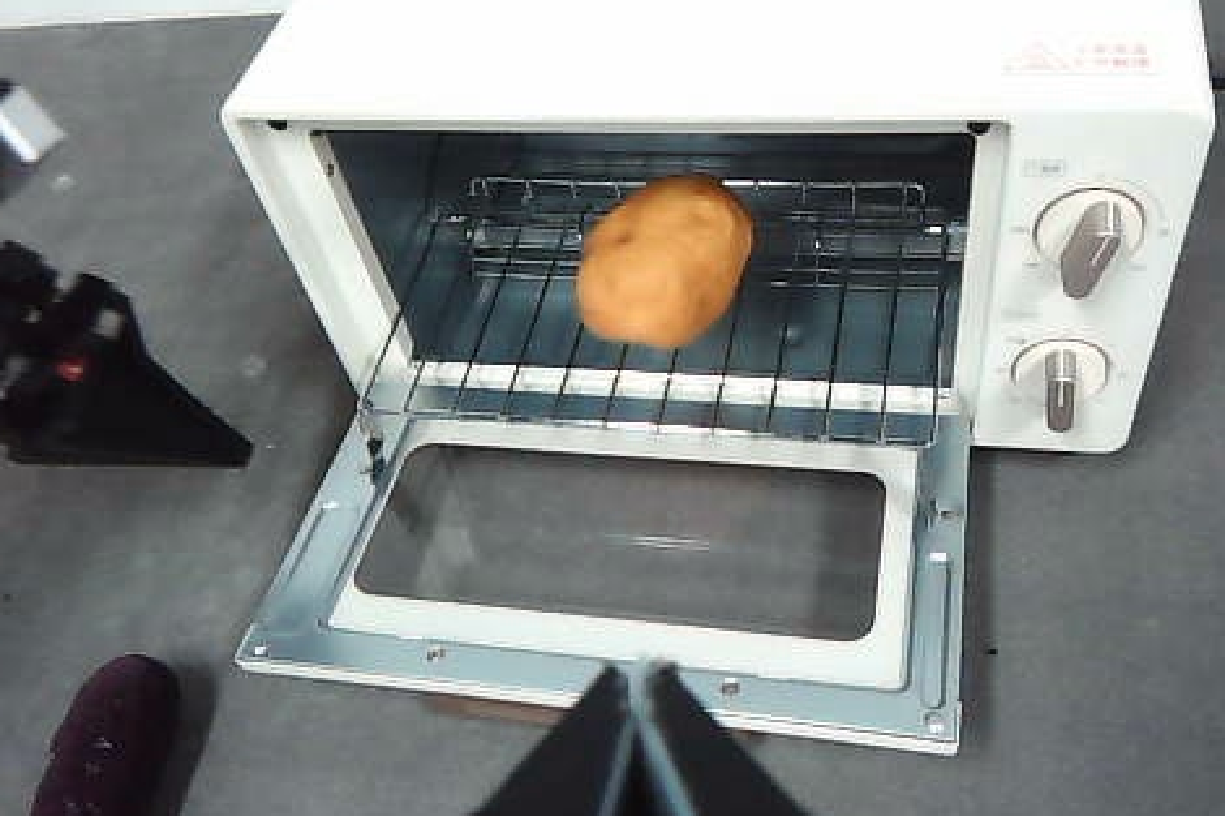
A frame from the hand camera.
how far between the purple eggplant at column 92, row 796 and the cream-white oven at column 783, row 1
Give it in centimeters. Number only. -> 40.9
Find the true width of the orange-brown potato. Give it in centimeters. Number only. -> 6.8
